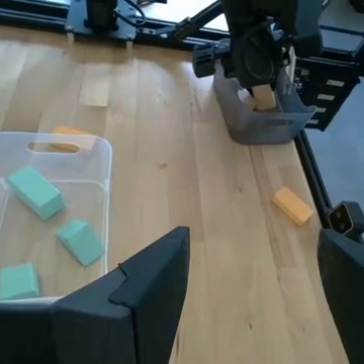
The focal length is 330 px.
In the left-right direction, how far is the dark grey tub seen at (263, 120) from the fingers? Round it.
5 cm right to line up with the dark grey tub seen at (263, 120).
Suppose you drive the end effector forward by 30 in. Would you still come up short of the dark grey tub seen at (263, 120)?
Nope.
